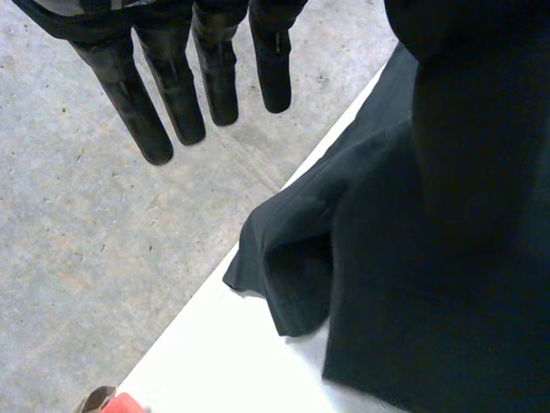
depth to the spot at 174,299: 52.6 cm.
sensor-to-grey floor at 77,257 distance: 47.7 cm.
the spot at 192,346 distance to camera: 38.1 cm.
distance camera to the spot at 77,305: 47.6 cm.
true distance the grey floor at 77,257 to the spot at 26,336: 12.1 cm.
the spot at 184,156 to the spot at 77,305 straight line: 26.6 cm.
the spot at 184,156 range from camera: 53.1 cm.
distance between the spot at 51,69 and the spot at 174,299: 37.4 cm.
